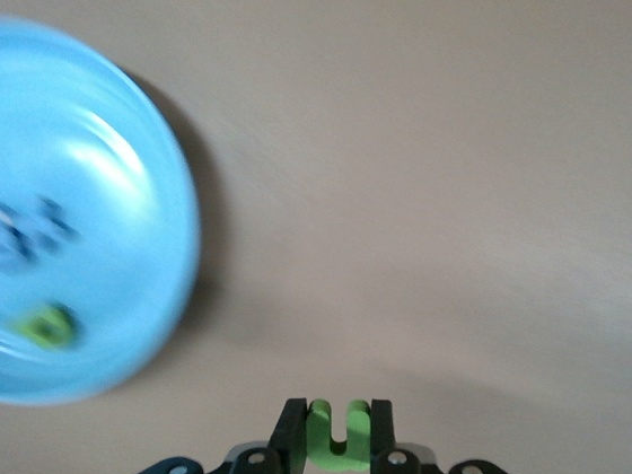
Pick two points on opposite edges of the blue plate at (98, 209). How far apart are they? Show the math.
Real span ≈ 17.8 cm
Edges: (99, 55), (99, 392)
Span in the image = 392 - 55 = 337 px
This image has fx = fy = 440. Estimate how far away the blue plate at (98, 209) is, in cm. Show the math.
Distance from the camera = focal length * real span / span in the image = 440 * 17.8 / 337 = 23.2 cm
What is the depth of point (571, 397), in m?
0.26
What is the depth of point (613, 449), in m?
0.26
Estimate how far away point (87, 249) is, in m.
0.25
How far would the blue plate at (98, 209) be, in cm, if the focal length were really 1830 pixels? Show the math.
Distance from the camera = focal length * real span / span in the image = 1830 * 17.8 / 337 = 96.7 cm
